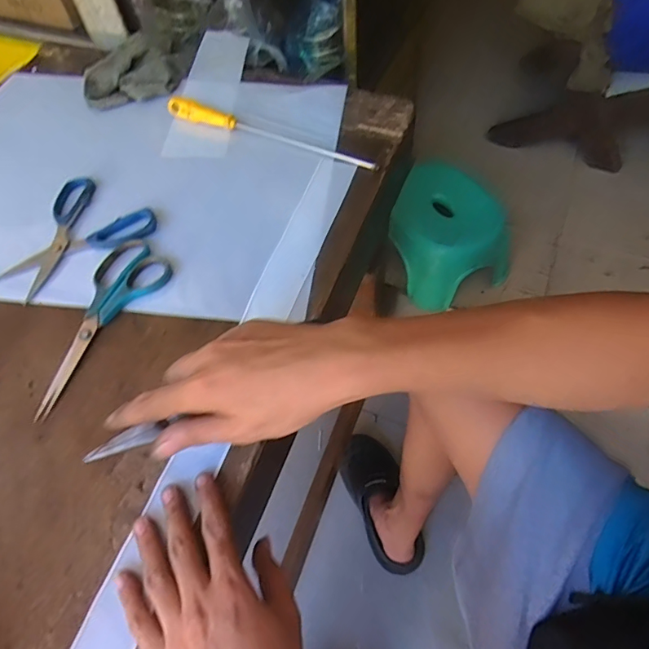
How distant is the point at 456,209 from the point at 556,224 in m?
0.50

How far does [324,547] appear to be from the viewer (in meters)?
0.92

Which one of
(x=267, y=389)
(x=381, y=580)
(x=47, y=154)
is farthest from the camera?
(x=381, y=580)

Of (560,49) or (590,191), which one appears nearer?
(560,49)

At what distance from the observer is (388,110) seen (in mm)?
634

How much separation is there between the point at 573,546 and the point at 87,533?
433 mm

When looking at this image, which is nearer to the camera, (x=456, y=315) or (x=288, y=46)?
(x=456, y=315)

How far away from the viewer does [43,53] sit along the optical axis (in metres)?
0.79

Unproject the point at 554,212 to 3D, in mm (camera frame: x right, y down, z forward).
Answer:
(643, -314, 1304)

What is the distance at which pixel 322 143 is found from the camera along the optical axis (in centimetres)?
58.9

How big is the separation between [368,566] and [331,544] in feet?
0.28

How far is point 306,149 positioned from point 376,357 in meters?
0.39

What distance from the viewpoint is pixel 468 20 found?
3.635 ft

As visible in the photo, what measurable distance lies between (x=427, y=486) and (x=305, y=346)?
50.3cm

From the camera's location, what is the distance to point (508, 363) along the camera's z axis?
11.94 inches

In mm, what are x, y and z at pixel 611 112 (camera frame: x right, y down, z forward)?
(709, -523, 1150)

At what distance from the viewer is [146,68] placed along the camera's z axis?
0.66 meters

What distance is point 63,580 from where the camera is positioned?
1.138 feet

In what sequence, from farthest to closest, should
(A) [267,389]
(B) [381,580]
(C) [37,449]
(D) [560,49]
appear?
(D) [560,49] → (B) [381,580] → (C) [37,449] → (A) [267,389]

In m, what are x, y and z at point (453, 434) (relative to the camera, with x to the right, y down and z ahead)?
(0.151, 0.129, 0.543)

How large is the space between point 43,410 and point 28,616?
0.16m

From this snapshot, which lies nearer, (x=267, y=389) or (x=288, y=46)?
(x=267, y=389)

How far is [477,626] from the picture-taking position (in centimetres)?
45.0
